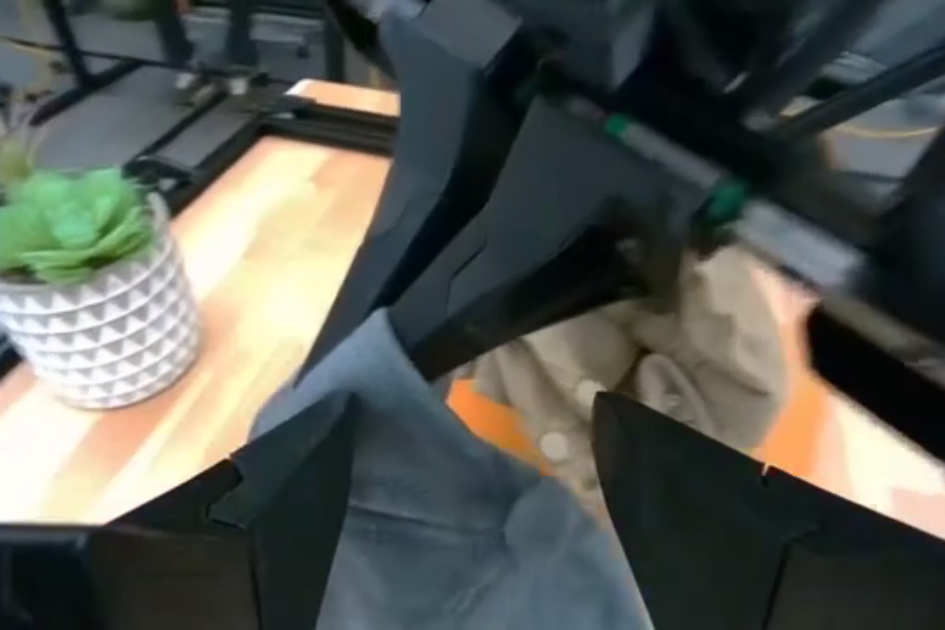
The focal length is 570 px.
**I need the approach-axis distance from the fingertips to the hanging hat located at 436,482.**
0.8 cm

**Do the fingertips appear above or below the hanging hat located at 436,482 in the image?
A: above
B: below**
A

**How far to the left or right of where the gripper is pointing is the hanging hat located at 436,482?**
left by 0.3 cm

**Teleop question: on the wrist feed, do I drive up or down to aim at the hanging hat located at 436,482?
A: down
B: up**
A

